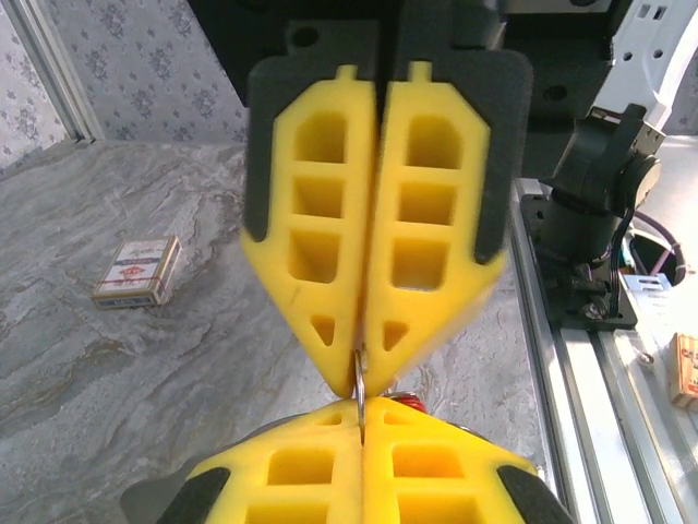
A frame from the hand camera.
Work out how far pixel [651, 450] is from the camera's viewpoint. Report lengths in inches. 10.9 in
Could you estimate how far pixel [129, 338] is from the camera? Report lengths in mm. 371 mm
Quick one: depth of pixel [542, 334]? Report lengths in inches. 14.0 in
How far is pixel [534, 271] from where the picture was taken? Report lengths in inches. 16.2 in
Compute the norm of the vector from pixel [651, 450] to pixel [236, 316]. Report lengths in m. 0.330 m
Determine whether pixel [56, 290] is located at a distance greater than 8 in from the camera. yep
